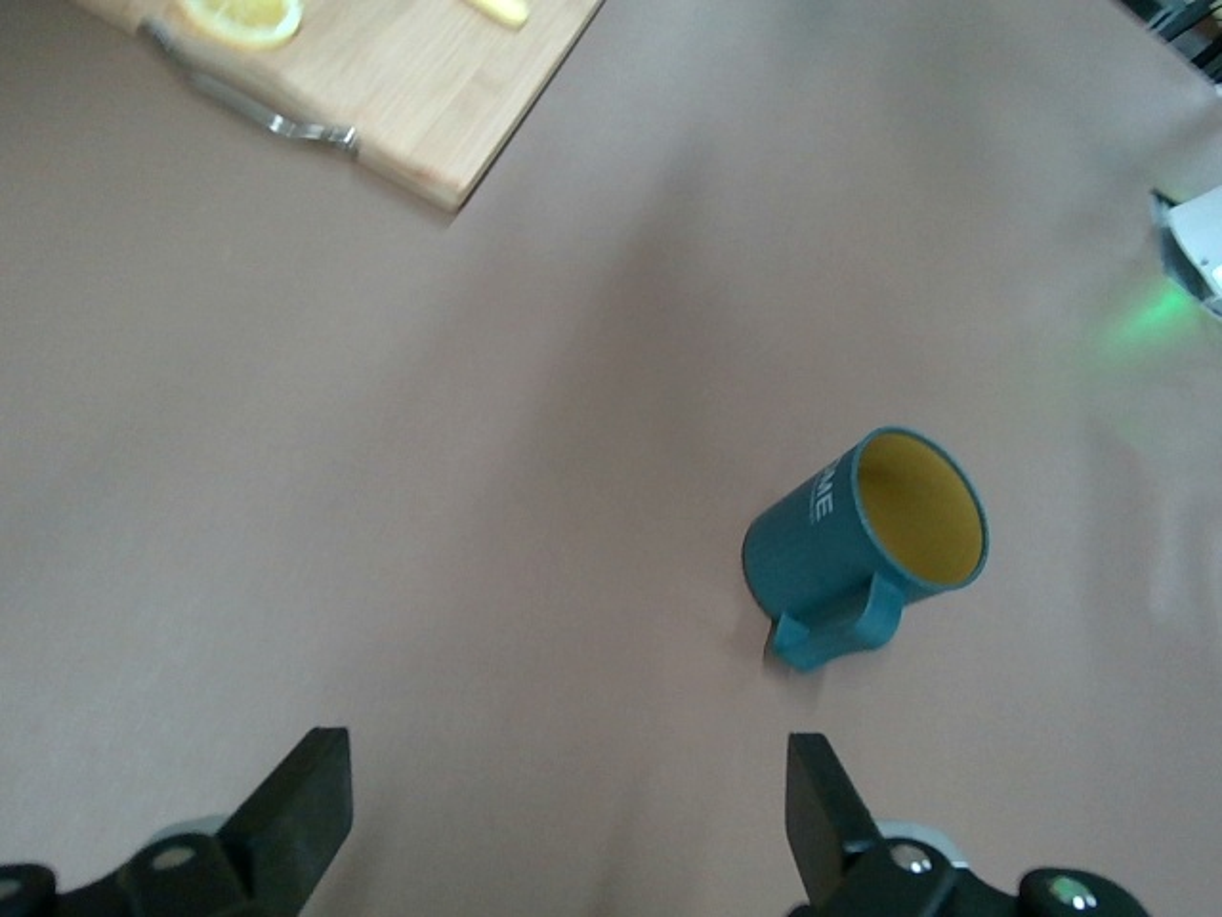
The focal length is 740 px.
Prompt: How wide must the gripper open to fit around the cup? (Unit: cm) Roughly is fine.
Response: ~7 centimetres

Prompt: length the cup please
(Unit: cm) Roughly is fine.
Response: ~12 centimetres

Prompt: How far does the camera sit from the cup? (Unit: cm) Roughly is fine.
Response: ~33 centimetres

